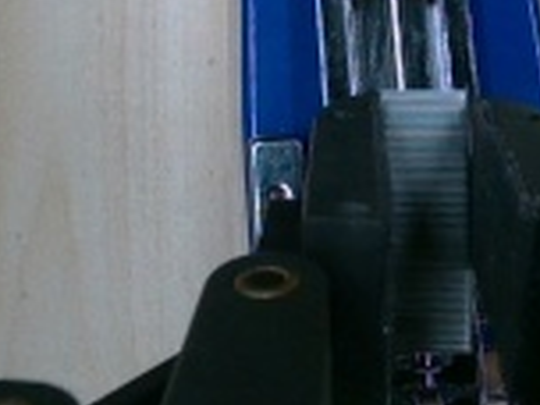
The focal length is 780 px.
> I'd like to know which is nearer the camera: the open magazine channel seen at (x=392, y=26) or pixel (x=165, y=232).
open magazine channel seen at (x=392, y=26)
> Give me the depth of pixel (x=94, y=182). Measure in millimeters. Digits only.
155
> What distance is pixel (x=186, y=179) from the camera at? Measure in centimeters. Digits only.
15.2
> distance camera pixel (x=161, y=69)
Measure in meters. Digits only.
0.153
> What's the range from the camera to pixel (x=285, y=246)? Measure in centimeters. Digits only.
8.5
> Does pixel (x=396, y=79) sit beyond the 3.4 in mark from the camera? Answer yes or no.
Yes.
